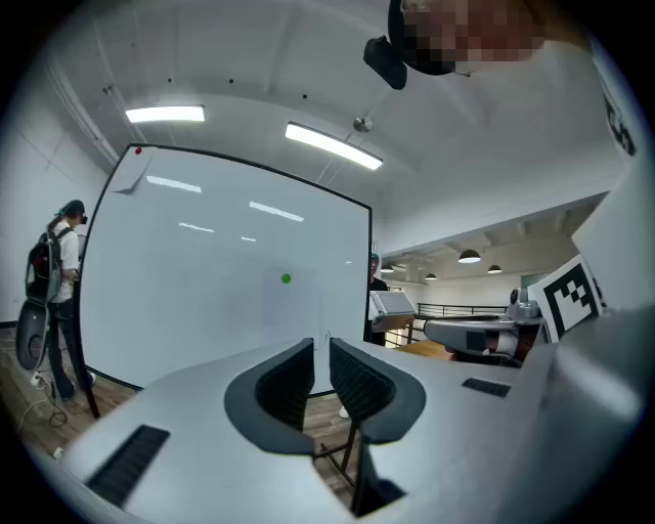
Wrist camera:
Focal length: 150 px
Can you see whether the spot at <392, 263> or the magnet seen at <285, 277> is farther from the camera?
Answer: the spot at <392, 263>
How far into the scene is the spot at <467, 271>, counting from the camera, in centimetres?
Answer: Roughly 323.1 cm.
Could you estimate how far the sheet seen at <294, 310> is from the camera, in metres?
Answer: 0.502 m.
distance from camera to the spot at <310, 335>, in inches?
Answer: It's 20.2 in away.
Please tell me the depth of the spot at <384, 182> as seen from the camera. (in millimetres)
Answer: About 2878 mm from the camera.
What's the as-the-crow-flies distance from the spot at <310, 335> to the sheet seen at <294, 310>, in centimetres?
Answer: Approximately 10.9 cm.
